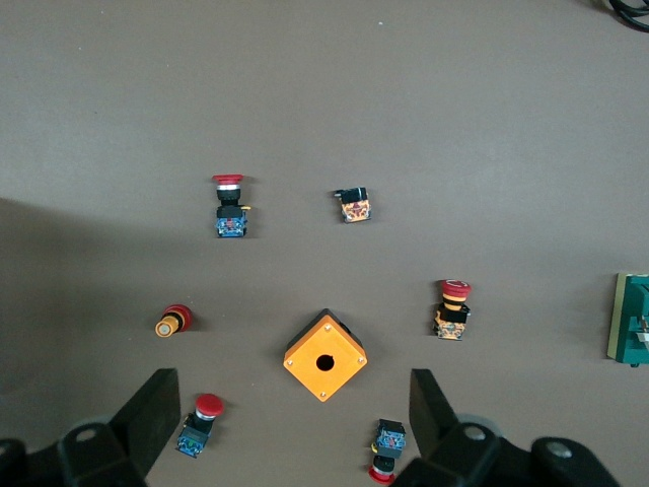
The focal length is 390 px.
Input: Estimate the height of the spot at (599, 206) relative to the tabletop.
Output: 0.0 in
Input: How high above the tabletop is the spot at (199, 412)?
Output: 1.1 in
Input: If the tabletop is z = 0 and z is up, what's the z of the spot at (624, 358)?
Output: 1.0 in
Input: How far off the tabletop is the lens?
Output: 20.3 in
